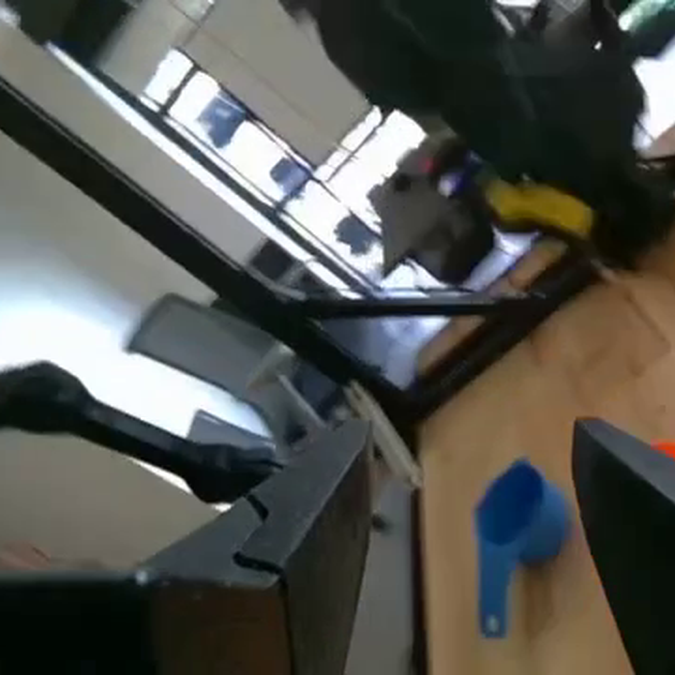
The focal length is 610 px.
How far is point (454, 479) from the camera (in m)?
0.663
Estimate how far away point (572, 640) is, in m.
0.433
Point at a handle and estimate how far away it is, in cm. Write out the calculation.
Position in the image: (495, 561)
Edge pixels: (497, 548), (497, 636)
Size in pixels = 636 − 548 = 88 px
True size ≈ 6.3 cm
Distance from the camera = focal length × true size ÷ size in pixels = 610 × 6.3 ÷ 88 = 43.7 cm
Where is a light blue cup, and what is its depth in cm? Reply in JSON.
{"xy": [537, 533], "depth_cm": 47.3}
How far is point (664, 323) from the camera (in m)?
0.568
